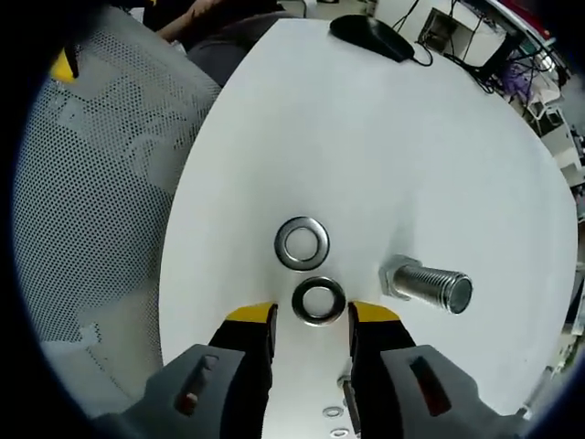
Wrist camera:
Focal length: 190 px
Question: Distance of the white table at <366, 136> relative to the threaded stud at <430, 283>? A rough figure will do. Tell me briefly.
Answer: Estimated: 120 millimeters.

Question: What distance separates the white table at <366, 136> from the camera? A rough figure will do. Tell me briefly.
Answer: Roughly 144 millimeters.

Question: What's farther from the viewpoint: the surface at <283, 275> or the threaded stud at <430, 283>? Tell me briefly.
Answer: The surface at <283, 275>, I'd say.

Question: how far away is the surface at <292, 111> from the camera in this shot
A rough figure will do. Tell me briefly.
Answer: 148 millimeters.

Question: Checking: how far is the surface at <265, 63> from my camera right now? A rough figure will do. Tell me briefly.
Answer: Close to 160 millimeters.

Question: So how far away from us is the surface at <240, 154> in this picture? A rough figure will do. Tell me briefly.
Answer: Somewhere near 144 millimeters.

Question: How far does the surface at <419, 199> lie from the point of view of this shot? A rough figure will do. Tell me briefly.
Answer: Depth: 136 millimeters.

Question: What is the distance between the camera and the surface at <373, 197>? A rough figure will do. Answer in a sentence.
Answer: The camera is 137 millimeters from the surface at <373, 197>.

